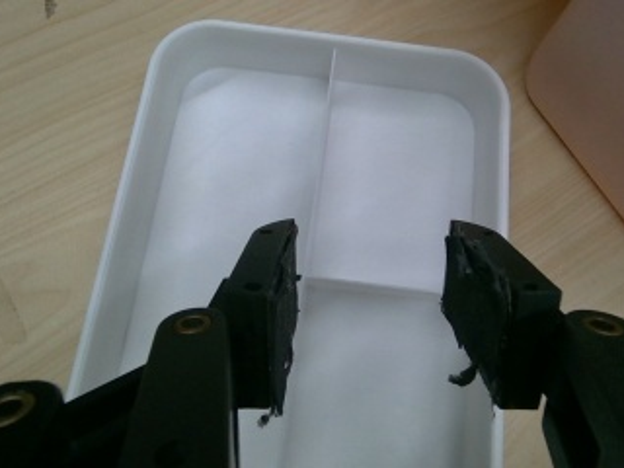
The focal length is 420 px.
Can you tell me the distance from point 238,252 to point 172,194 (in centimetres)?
4.3

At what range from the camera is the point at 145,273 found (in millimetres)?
194

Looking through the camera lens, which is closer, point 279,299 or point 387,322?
point 279,299

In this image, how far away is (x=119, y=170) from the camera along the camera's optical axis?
20.7cm

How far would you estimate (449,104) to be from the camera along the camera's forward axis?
211 millimetres

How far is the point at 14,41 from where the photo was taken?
0.224 meters

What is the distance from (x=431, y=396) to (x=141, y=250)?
142mm

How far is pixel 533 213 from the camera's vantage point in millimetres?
197

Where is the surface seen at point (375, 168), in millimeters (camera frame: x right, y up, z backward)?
(31, 31, -203)

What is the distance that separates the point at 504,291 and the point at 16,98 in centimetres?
24.2

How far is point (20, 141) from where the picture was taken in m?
0.211

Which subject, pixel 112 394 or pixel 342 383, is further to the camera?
pixel 342 383

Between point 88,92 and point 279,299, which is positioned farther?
point 88,92

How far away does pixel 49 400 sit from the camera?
60 mm

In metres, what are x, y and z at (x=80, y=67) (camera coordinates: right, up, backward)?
(-0.116, 0.084, -0.220)

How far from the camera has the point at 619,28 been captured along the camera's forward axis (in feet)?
0.480

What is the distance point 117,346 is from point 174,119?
0.107 m

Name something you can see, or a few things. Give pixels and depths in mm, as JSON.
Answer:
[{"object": "white tray", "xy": [153, 147], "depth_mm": 192}]
